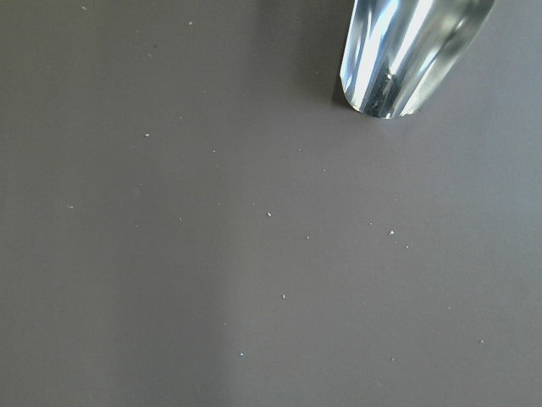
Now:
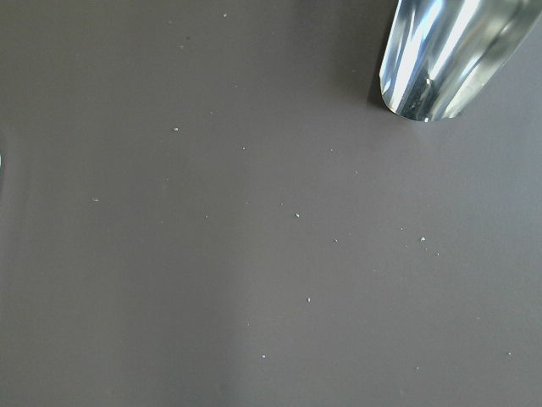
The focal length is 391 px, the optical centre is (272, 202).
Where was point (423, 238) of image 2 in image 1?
[392, 232]
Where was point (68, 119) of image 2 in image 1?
[41, 130]
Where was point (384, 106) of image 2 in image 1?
[347, 104]
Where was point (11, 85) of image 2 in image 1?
out of view
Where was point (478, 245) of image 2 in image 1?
[447, 236]
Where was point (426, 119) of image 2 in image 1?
[388, 115]
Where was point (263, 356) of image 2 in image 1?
[242, 354]
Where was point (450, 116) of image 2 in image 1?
[411, 112]
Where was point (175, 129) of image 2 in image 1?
[146, 135]
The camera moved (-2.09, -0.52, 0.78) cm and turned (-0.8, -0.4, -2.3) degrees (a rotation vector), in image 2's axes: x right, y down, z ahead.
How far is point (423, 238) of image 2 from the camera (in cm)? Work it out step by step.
Same point in image 1: (392, 232)
Lens distortion: small
With the camera's turn undone = (392, 232) rotated by (0.8, 0.4, 2.3) degrees = (394, 231)
Disparity in x = 394 - 423 = -29 px
Pixels from centre = 394 - 272 = 122 px
Depth = (focal length · move right - pixels from centre · move ahead) / disparity = (391 · (-2.09) - 122 · 0.78) / (-29) = (-817.19 - 95.16) / (-29) = -912.35 / (-29) = 31.5 cm
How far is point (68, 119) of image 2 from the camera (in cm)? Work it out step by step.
Same point in image 1: (41, 130)
Lens distortion: small
With the camera's turn undone = (41, 130) rotated by (0.8, 0.4, 2.3) degrees = (47, 115)
Disparity in x = 47 - 68 = -21 px
Pixels from centre = 47 - 272 = -225 px
Depth = (focal length · move right - pixels from centre · move ahead) / disparity = (391 · (-2.09) - (-225) · 0.78) / (-21) = (-817.19 - (-175.5)) / (-21) = -641.69 / (-21) = 30.6 cm
